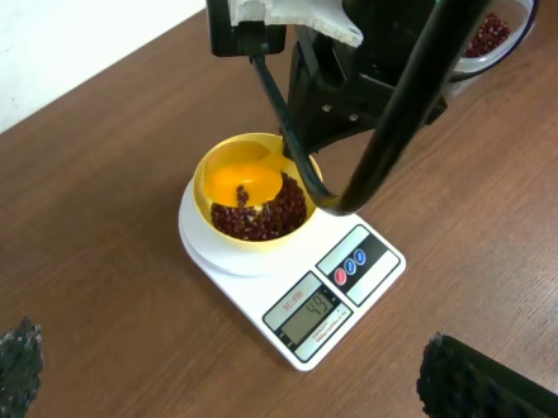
Depth of pixel (264,189) from the viewer?
[A] 0.277 meters
[B] 0.407 meters
-> B
Depth estimate for pixel (236,131), please.
[A] 0.520 meters
[B] 0.787 meters
-> A
How far does the camera sit from pixel (388,213)?
[A] 0.211 meters
[B] 0.463 meters
[C] 0.044 meters
[D] 0.096 meters
-> B
What's the depth of pixel (464,300) in this frame?
[A] 0.231 meters
[B] 0.416 meters
-> B
Distance of pixel (10,284) from the lens?
[A] 0.790 meters
[B] 0.410 meters
[C] 2.929 meters
[D] 1.521 meters
-> B
How far apart are pixel (236,131) and pixel (264,189) in real space, point to point?
[A] 0.438 meters
[B] 0.082 meters
[C] 0.143 meters
[D] 0.251 meters
-> C
What's the distance to pixel (33,191) from the camera position?
[A] 0.935 meters
[B] 0.469 meters
[C] 0.235 meters
[D] 0.118 meters
-> B
